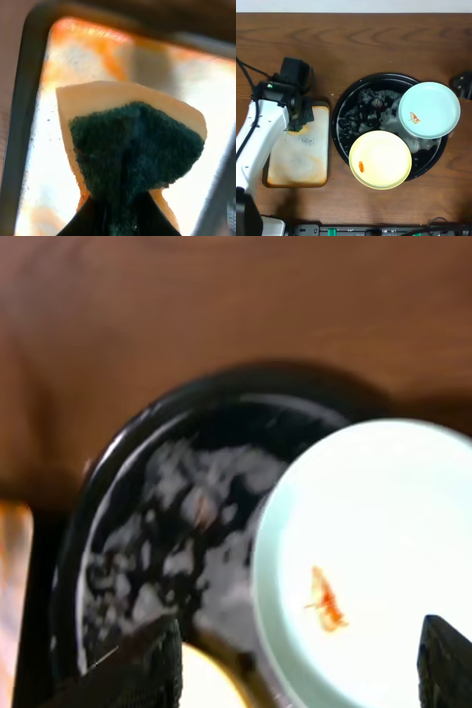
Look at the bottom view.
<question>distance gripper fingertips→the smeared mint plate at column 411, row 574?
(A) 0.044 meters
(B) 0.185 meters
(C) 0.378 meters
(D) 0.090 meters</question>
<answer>(B) 0.185 meters</answer>
